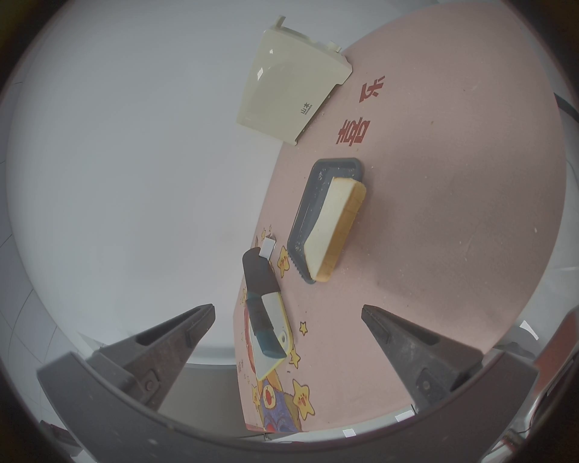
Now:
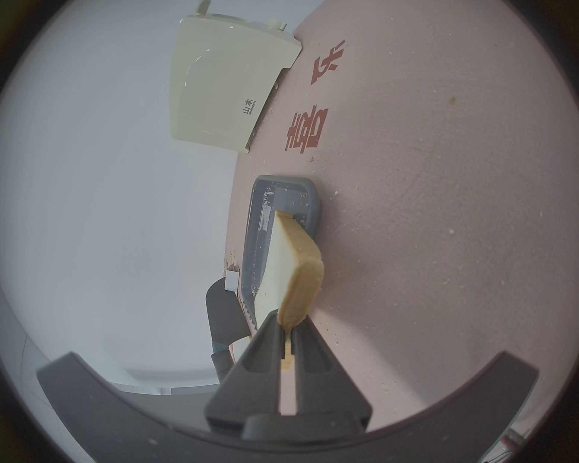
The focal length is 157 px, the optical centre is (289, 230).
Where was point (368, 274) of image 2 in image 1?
[389, 205]
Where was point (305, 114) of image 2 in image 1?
[354, 121]
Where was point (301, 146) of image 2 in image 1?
[349, 142]
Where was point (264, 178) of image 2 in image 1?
[322, 160]
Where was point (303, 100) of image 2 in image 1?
[352, 112]
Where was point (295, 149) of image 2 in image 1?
[345, 143]
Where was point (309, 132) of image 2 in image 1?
[356, 133]
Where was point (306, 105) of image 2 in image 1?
[355, 116]
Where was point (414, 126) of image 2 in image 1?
[414, 134]
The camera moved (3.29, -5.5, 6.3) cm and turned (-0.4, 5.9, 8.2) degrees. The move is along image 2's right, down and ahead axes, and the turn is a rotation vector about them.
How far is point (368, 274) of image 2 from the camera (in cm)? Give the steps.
In image 1: (389, 205)
Lens distortion: too large to triangulate
Estimated depth: about 6.7 cm
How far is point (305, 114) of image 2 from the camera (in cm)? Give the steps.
In image 1: (354, 121)
Lens distortion: too large to triangulate
Estimated depth: about 12.0 cm
